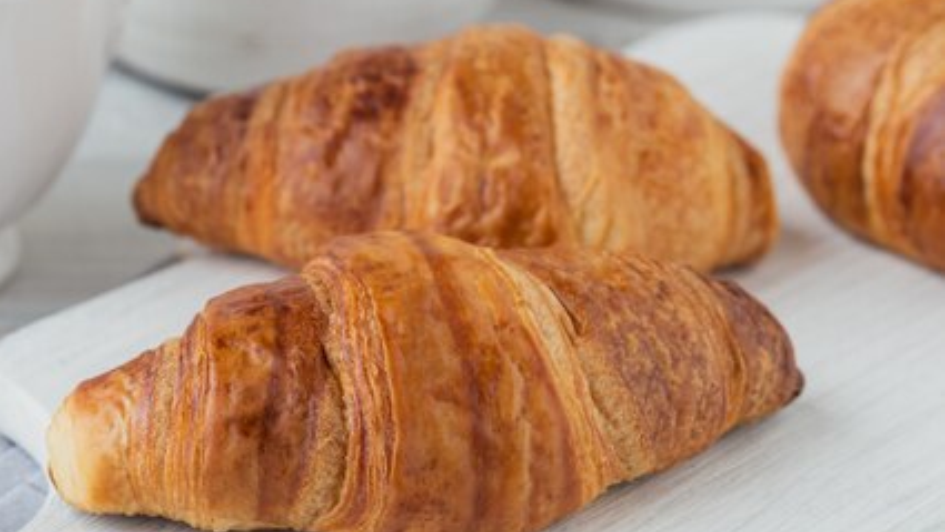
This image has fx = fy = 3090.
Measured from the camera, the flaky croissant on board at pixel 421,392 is 0.523 m away.
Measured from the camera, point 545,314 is 0.539 m away.
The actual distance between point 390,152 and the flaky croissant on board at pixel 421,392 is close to 0.084 m.
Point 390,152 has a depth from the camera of 0.597 m.
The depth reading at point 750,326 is 0.559 m.
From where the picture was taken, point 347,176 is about 0.598 m away.
